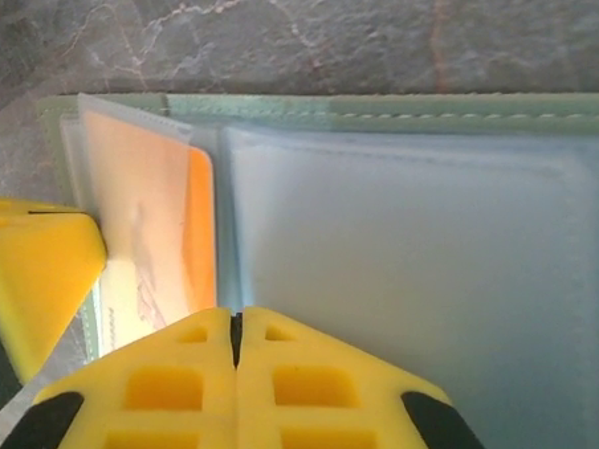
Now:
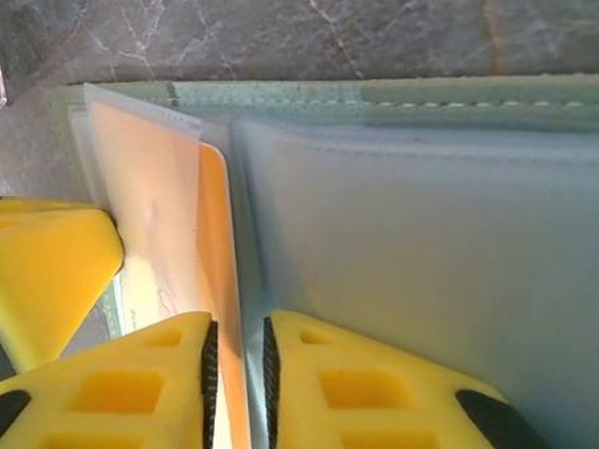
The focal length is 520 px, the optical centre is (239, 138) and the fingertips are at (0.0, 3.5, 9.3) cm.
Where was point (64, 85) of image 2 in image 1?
[56, 95]
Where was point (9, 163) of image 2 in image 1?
out of view
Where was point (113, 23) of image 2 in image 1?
[111, 40]
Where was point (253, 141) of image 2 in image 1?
[237, 145]
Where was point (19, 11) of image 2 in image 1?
[15, 25]
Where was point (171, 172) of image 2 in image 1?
[160, 175]
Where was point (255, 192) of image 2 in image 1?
[236, 192]
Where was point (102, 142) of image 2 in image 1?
[93, 148]
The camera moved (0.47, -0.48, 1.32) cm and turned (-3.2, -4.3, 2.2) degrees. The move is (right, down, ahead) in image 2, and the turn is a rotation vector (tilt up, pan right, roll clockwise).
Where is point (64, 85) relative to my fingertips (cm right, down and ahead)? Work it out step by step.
Match in image 1: (56, 95)
Lens distortion: small
With the camera's turn undone = (56, 95) rotated by (3.2, 4.3, -2.2) degrees = (96, 73)
Parallax in x = 96 - 64 = 32 px
Pixels from centre = 96 - 239 = -143 px
Depth = (focal length * move right - pixels from centre * move ahead) / parallax = (520 * 0.47 - (-143) * 1.32) / 32 = (244.4 - (-188.76)) / 32 = 433.16 / 32 = 13.5 cm
Right of the camera = (x - centre x) * depth / focal length = (64 - 239) * 13.5 / 520 = -4.5 cm
Down from the camera = (y - centre y) * depth / focal length = (85 - 138) * 13.5 / 520 = -1.4 cm
From the fingertips = (right, down, depth) - fingertips = (-4.5, -1.4, 13.5) - (0.0, 3.5, 9.3) = (-4.5, -4.9, 4.2) cm
Between the fingers? no
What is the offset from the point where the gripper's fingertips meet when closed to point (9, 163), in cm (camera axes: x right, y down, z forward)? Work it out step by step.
Match in image 1: out of view, so can't triangulate
Estimated depth ~ 19.6 cm
Right of the camera = (x - centre x) * depth / focal length = (9 - 239) * 19.6 / 520 = -8.7 cm
Down from the camera = (y - centre y) * depth / focal length = (163 - 138) * 19.6 / 520 = 0.9 cm
From the fingertips = (right, down, depth) - fingertips = (-8.7, 0.9, 19.6) - (0.0, 3.5, 9.3) = (-8.7, -2.6, 10.3) cm
Between the fingers? no
